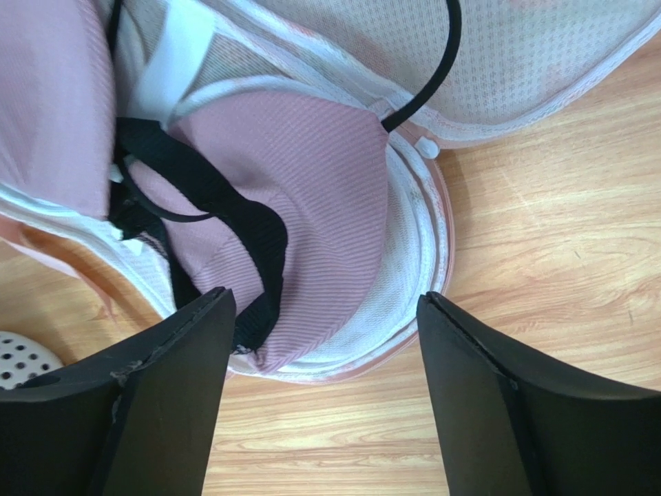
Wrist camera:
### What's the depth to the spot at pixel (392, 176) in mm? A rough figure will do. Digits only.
189

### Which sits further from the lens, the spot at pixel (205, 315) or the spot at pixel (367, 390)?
spot at pixel (367, 390)

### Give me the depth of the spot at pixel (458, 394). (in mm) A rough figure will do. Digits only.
101

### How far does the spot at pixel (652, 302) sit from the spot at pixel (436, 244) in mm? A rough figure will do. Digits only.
103

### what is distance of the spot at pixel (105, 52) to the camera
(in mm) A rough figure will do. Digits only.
178

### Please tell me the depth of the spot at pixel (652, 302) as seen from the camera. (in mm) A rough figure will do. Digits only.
203

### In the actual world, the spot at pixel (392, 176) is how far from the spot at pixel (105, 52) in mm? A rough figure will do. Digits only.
129

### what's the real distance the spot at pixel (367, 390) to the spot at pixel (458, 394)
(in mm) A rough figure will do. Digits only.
178

